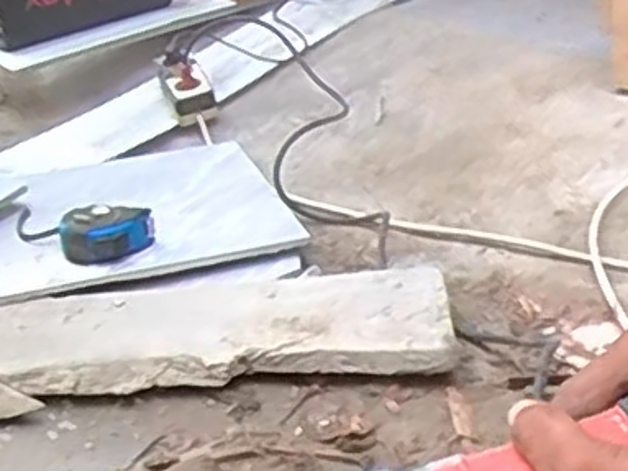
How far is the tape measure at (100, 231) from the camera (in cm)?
93.6
